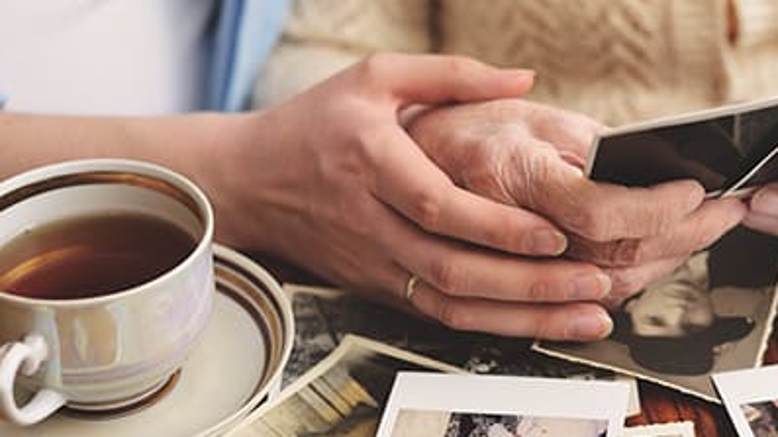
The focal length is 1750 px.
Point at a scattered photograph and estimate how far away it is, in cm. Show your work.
Position in the image: (418, 339)
Edges: (292, 312), (633, 390)
Size in pixels = sqrt((633 - 292)^2 + (390 - 312)^2) = 350 px
Real size: about 12.9 cm
Depth = focal length * real size / size in pixels = 1750 * 12.9 / 350 = 64.5 cm
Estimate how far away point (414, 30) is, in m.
0.842
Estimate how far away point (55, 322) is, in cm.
55.6
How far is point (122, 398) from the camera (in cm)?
59.0
